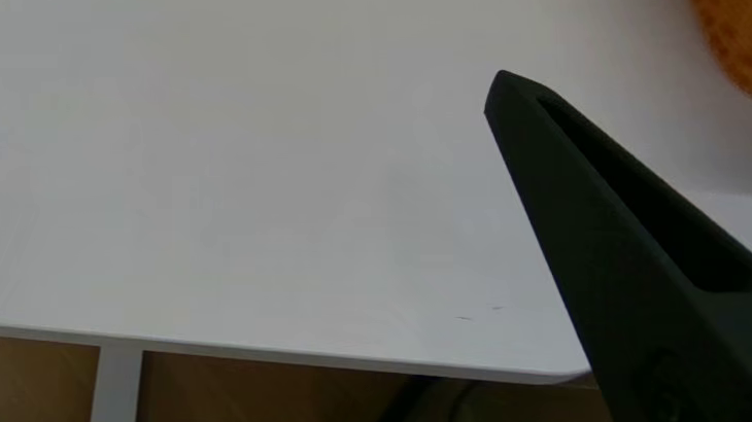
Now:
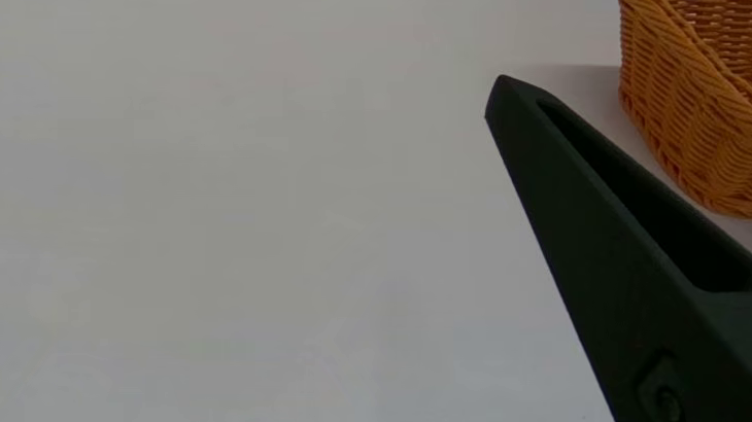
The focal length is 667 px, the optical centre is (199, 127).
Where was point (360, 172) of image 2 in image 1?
[388, 48]
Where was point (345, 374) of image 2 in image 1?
[357, 255]
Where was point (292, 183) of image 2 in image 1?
[317, 59]
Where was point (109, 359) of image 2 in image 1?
[132, 236]
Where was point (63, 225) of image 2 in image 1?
[85, 100]
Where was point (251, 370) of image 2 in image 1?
[267, 249]
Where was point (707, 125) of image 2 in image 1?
out of view
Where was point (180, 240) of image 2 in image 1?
[202, 117]
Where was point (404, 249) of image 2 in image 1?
[426, 132]
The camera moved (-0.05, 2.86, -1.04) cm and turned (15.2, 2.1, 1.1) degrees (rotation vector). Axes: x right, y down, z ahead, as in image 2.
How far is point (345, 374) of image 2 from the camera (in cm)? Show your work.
Match in image 1: (357, 255)
Lens distortion: small
Corrected for the turn = (357, 255) rotated by (-15.2, -2.1, -1.1) degrees = (349, 448)
Shift in y = 448 − 374 = 74 px
Pixels from centre = 448 − 127 = 321 px
Depth = (focal length × move down − pixels from centre × move ahead) ÷ shift = (667 × 2.86 − 321 × (-1.04)) ÷ 74 = (1907.62 − (-333.84)) ÷ 74 = 2241.46 ÷ 74 = 30.3 cm
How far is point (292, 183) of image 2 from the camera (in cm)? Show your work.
Match in image 1: (317, 59)
Lens distortion: small
Corrected for the turn = (317, 59) rotated by (-15.2, -2.1, -1.1) degrees = (293, 235)
Shift in y = 235 − 183 = 52 px
Pixels from centre = 235 − 127 = 108 px
Depth = (focal length × move down − pixels from centre × move ahead) ÷ shift = (667 × 2.86 − 108 × (-1.04)) ÷ 52 = (1907.62 − (-112.32)) ÷ 52 = 2019.94 ÷ 52 = 38.8 cm
